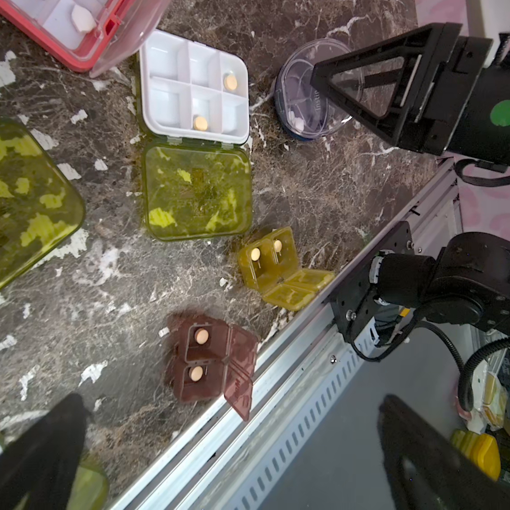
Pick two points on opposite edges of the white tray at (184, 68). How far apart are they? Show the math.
Real span: about 6.7 cm
Edge pixels: (189, 137), (200, 44)
Span in pixels = sqrt((200 - 189)^2 + (137 - 44)^2) = 94 px
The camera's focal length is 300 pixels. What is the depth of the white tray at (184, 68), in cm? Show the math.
Depth = focal length * real span / span in pixels = 300 * 6.7 / 94 = 21.4 cm
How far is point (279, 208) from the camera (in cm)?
30.8
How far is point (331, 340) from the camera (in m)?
0.368
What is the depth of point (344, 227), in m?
0.377
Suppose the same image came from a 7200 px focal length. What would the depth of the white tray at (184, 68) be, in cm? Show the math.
Depth = focal length * real span / span in pixels = 7200 * 6.7 / 94 = 513.2 cm
